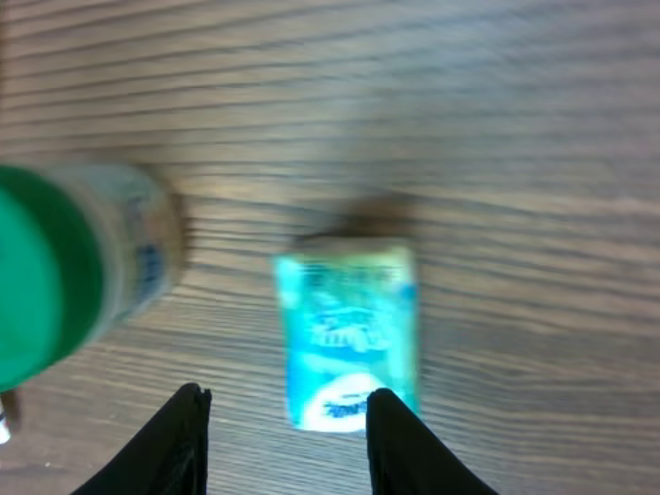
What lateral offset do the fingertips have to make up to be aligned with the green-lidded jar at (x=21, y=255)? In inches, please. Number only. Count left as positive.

+2.9

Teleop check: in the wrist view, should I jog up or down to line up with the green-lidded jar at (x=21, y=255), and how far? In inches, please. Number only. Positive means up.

+0.8

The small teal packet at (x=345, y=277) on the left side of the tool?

No.

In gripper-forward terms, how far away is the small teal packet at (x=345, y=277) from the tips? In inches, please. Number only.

2.6

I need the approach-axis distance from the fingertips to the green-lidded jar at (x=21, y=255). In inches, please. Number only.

1.3

